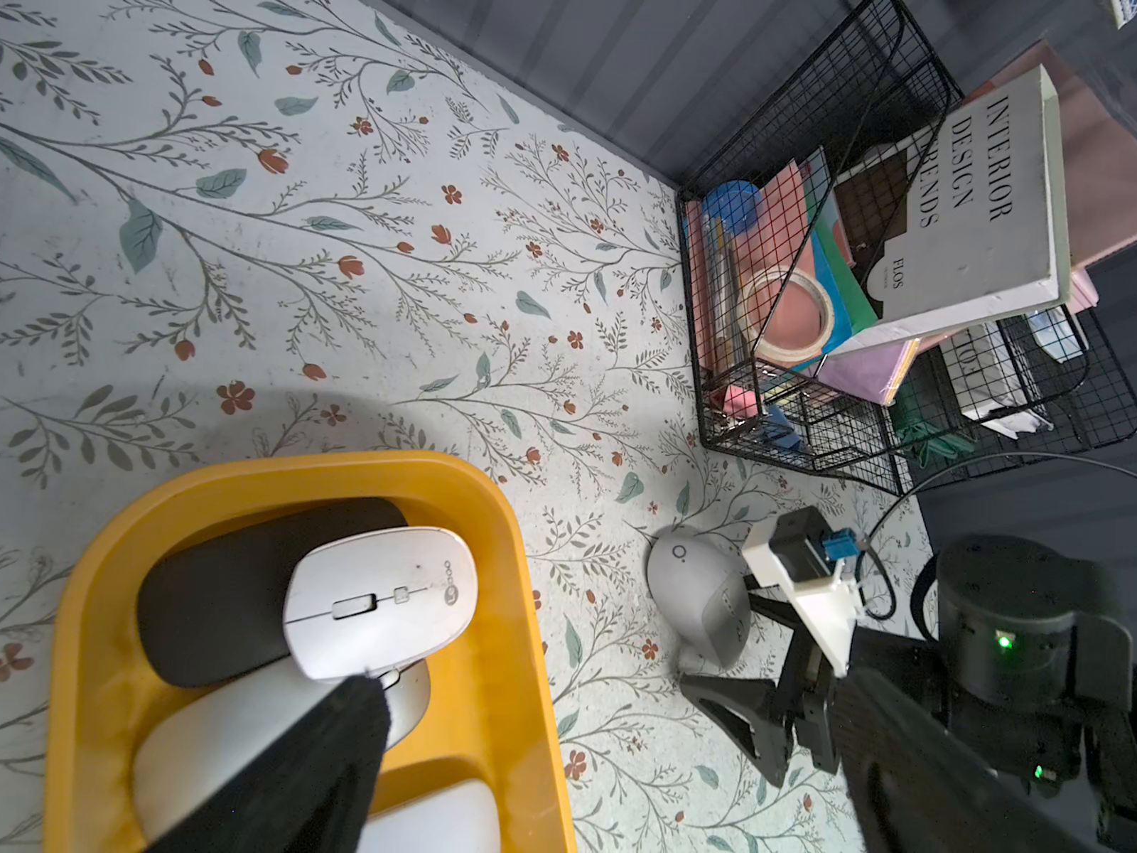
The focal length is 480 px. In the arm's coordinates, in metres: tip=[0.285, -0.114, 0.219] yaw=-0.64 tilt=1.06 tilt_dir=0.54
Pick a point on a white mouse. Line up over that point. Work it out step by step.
White mouse: at (380, 602)
Where the gripper would land: (379, 688)
Gap right in the image ≈ -0.017 m
Gap up in the image ≈ 0.032 m
Image right, in the arm's axes = (cos(yaw), sin(yaw)) = (cos(-0.64), sin(-0.64)) = (0.802, -0.597)
Image up, in the arm's axes = (-sin(yaw), cos(yaw)) = (0.597, 0.802)
Move = gap right × image right + gap up × image up = -0.017 × (0.802, -0.597) + 0.032 × (0.597, 0.802) = (0.005, 0.036) m
New position = tip + move = (0.285, -0.114) + (0.005, 0.036) = (0.290, -0.078) m
Distance to move = √(0.005² + 0.036²) = 0.036 m
Lined up before the move (within 0.02 m)? 0.036 ≥ 0.02, so no
